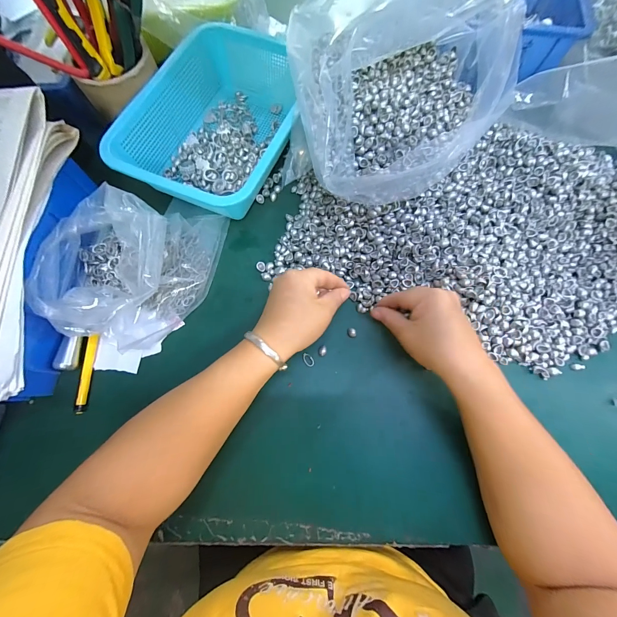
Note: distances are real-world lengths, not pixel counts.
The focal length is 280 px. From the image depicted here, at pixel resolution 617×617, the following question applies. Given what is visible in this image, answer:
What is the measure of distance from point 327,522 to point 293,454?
7.0 centimetres

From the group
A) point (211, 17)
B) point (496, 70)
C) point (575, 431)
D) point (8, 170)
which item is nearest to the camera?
point (8, 170)

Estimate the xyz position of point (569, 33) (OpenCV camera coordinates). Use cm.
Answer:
(34.6, -36.4, 37.0)

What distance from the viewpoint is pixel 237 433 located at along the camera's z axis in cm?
29.5

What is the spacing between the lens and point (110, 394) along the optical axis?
1.056ft

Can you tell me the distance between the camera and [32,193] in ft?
0.87

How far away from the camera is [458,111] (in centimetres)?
35.8

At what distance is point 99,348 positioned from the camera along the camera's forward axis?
332 millimetres

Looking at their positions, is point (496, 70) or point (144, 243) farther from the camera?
point (496, 70)

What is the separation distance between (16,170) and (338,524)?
44.7 centimetres

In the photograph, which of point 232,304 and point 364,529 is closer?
point 364,529

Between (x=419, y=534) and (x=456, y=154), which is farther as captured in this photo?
(x=456, y=154)

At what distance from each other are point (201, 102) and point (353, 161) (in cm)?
26.6

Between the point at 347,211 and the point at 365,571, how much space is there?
370mm

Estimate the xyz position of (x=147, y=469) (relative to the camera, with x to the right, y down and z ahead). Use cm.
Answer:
(-12.2, 12.3, 21.4)

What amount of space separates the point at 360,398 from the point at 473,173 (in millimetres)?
325

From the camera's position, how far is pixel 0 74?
0.30m

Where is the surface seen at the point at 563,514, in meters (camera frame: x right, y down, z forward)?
(0.193, 0.155, 0.208)

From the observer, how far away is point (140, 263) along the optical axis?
28.5 cm

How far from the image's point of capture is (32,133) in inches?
10.57

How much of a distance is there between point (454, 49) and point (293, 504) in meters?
0.58

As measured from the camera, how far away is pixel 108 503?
200 mm

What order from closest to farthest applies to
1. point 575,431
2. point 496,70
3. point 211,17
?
point 575,431 → point 496,70 → point 211,17
